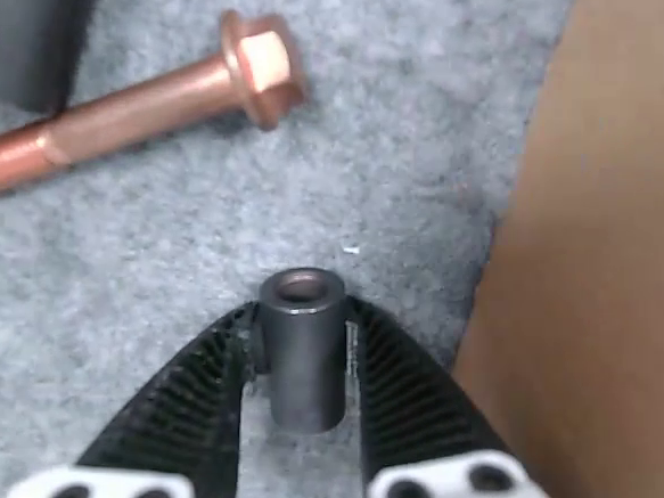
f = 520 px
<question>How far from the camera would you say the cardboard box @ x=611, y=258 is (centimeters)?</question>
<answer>7.2cm</answer>
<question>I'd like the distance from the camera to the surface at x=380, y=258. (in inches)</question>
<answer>4.4in</answer>
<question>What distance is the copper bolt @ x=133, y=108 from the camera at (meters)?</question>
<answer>0.090m</answer>
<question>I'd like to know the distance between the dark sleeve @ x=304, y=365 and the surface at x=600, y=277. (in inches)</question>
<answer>2.3in</answer>
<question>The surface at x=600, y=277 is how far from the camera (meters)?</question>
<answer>0.074m</answer>
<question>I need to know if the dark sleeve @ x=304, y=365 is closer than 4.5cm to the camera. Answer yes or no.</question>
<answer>No</answer>
